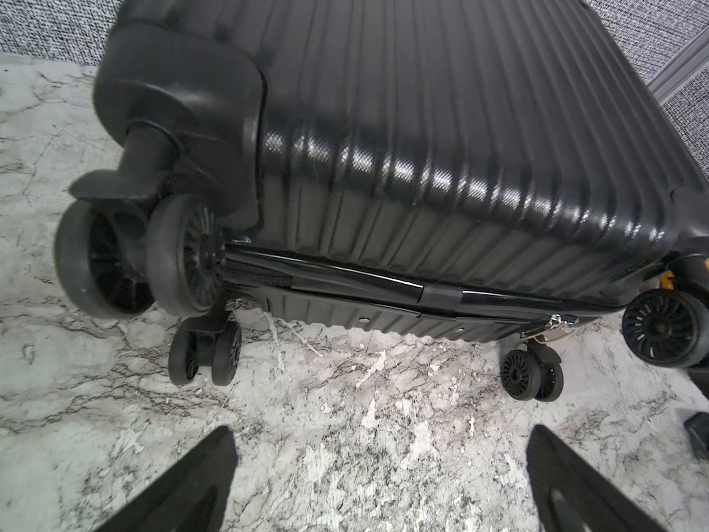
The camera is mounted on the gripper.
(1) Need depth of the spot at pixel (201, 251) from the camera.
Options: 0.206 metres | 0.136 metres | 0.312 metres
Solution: 0.136 metres
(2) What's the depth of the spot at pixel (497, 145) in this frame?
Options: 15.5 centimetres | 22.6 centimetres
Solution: 15.5 centimetres
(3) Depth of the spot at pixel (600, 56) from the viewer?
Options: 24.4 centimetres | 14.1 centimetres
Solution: 24.4 centimetres
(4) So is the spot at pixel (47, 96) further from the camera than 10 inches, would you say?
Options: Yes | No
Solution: Yes
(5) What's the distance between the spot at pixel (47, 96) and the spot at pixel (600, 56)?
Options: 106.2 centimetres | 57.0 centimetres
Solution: 57.0 centimetres
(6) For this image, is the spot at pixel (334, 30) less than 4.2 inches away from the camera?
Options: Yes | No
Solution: No
